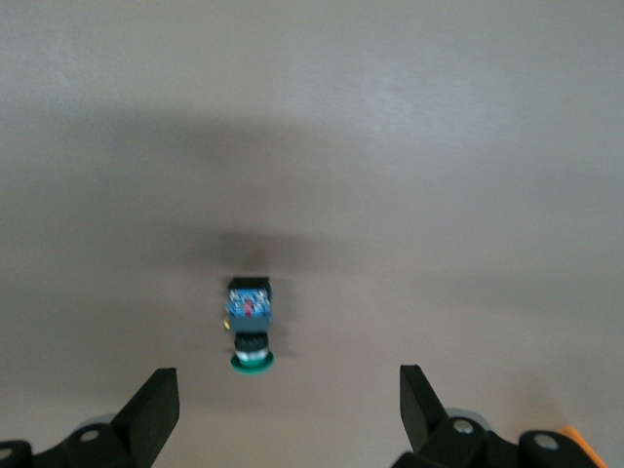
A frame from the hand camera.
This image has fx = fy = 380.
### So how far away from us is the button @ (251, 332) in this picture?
12 inches

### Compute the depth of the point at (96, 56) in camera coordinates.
11 inches

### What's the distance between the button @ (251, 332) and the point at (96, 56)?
9 inches

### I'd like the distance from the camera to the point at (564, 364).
14 inches

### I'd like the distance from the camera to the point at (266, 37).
10 inches

